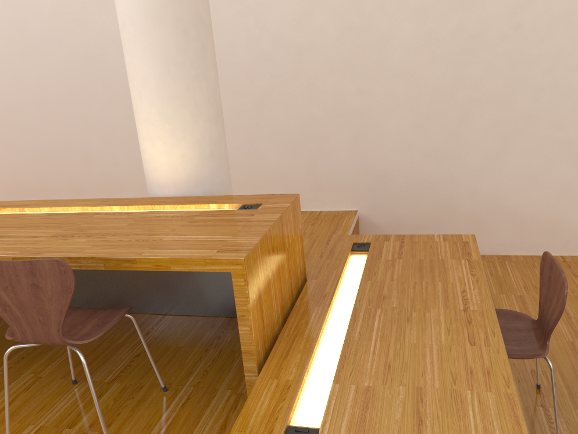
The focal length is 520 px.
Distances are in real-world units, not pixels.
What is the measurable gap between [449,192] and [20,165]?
3.78m

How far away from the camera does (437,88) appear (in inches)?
144

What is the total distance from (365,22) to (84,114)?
247 centimetres

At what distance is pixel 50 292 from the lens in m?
1.52

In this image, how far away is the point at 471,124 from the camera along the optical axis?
3.69 meters

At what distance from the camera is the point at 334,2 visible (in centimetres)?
366

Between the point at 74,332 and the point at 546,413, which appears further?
the point at 546,413

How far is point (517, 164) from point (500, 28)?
94cm

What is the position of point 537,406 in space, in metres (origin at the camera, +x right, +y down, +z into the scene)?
(1.09, 0.83, 2.27)

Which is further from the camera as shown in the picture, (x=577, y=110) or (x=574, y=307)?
(x=577, y=110)

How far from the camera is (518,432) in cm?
129

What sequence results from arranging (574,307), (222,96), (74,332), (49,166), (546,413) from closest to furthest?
(74,332) → (546,413) → (574,307) → (222,96) → (49,166)

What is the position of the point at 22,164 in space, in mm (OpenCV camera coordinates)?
(-2440, -483, 4726)

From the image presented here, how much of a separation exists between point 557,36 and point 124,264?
3.16 m

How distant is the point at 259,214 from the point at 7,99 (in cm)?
363

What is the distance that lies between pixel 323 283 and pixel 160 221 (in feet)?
2.45

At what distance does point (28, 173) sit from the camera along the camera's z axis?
4.74 m

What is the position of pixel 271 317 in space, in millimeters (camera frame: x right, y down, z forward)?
(-62, 362, 1849)

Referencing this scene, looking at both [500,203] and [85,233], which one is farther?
[500,203]

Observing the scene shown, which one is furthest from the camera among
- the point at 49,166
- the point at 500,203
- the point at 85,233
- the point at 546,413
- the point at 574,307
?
the point at 49,166

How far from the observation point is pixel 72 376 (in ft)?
6.80

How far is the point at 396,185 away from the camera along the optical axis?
395cm

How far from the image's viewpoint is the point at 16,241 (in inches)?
77.0
